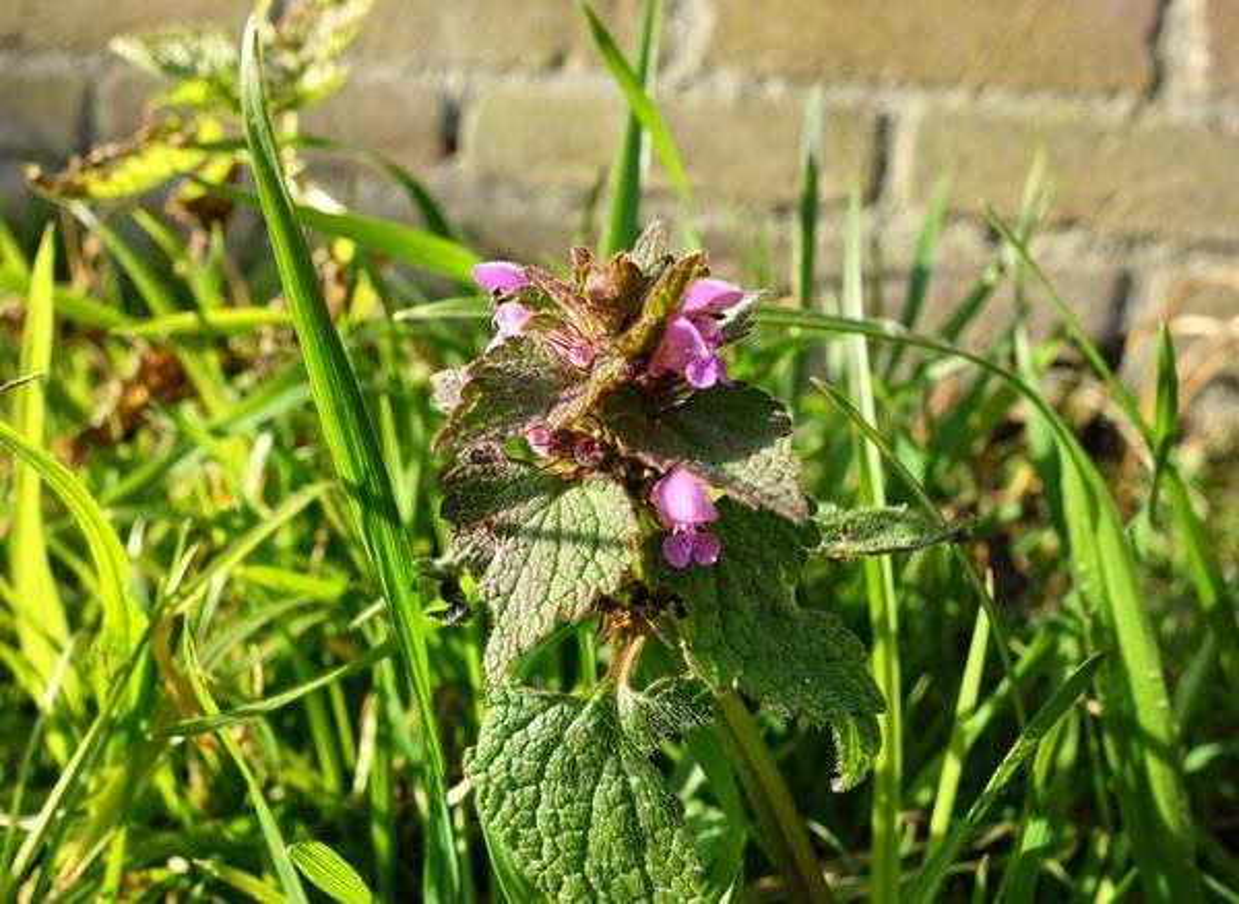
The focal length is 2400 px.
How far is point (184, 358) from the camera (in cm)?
44.0
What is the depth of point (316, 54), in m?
0.419
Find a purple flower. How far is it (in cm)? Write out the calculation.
Location: (696, 335)
Edge pixels: (682, 374), (717, 279)
Apparent size = sqrt((717 - 682)^2 + (374 - 279)^2) = 101 px
Real size ≈ 1.1 cm
Depth = focal length * real size / apparent size = 2400 * 1.1 / 101 = 26.1 cm
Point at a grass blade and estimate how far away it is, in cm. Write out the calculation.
Location: (1169, 475)
Edge pixels: (992, 211), (1235, 690)
Apparent size = sqrt((1235 - 992)^2 + (690 - 211)^2) = 537 px
Real size ≈ 7.7 cm
Depth = focal length * real size / apparent size = 2400 * 7.7 / 537 = 34.4 cm
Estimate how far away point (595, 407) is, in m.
0.259
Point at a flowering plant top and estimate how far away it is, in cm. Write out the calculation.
Location: (634, 543)
Edge pixels: (604, 265), (678, 896)
Apparent size = sqrt((678 - 604)^2 + (896 - 265)^2) = 635 px
Real size ≈ 6.9 cm
Depth = focal length * real size / apparent size = 2400 * 6.9 / 635 = 26.1 cm
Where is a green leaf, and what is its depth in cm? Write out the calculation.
Location: (775, 634)
Edge pixels: (711, 525), (870, 762)
Apparent size = sqrt((870 - 711)^2 + (762 - 525)^2) = 285 px
Real size ≈ 3.1 cm
Depth = focal length * real size / apparent size = 2400 * 3.1 / 285 = 26.1 cm
